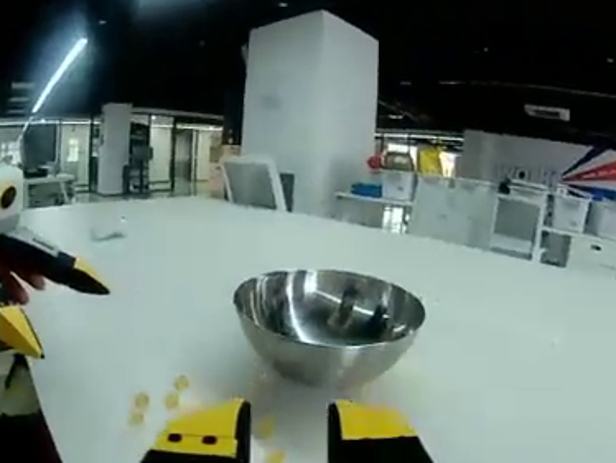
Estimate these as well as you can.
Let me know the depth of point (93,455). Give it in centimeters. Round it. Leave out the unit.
19

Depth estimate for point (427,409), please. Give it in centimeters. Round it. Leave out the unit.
30

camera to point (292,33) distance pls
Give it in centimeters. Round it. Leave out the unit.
319

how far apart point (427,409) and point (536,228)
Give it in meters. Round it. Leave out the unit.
2.15

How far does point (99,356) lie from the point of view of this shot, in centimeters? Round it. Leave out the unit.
33

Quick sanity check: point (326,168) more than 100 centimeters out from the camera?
Yes

